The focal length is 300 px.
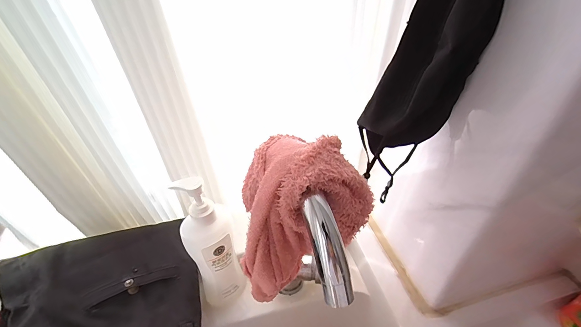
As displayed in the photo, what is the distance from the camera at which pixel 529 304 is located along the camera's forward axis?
0.42 m

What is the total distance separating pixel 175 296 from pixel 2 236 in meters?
0.37

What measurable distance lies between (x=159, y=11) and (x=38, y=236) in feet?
1.47

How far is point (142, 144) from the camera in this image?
1.359 feet

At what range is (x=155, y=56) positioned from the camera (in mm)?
331

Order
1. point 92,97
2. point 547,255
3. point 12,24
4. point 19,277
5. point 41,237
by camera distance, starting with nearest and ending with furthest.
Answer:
point 12,24, point 92,97, point 19,277, point 547,255, point 41,237

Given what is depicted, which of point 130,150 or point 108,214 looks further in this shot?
point 108,214

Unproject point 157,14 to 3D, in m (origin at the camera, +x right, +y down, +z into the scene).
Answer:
(-0.139, -0.155, 0.307)

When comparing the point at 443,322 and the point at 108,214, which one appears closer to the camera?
the point at 443,322

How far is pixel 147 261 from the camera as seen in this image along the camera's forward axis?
414 millimetres

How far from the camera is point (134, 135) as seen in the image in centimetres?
40.2

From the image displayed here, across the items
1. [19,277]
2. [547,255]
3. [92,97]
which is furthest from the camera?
[547,255]

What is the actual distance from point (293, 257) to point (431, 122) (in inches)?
7.78

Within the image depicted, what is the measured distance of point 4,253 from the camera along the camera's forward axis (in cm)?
50.5

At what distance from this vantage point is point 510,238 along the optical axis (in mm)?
402

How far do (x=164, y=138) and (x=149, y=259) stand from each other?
172 millimetres

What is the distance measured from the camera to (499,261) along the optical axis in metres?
0.42

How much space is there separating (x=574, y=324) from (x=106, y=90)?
2.160ft

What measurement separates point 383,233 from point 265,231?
12.43 inches

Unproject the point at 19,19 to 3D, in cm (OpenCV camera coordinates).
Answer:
(-25.2, -13.4, 27.5)

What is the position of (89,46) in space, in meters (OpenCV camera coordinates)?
(-0.216, -0.125, 0.317)

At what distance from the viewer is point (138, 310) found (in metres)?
0.39

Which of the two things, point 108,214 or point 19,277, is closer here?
point 19,277
